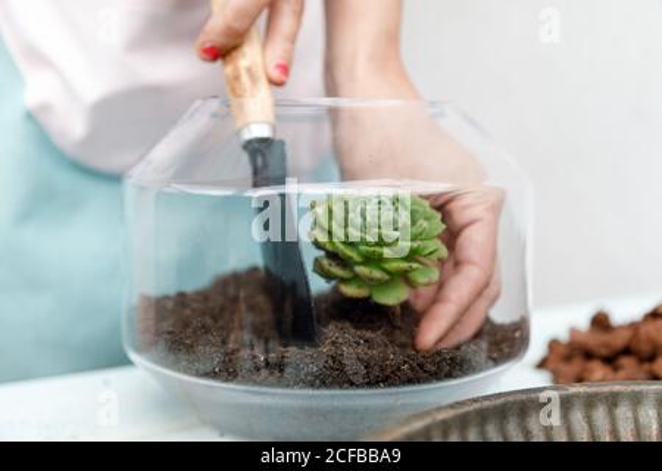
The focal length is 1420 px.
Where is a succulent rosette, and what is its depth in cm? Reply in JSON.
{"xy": [377, 245], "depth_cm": 75.3}
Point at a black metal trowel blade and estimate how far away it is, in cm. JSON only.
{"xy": [284, 249], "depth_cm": 76.6}
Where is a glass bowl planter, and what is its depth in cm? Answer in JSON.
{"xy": [356, 337], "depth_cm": 75.9}
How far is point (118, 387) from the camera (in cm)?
93.9
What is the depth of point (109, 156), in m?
1.071
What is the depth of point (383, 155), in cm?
79.7
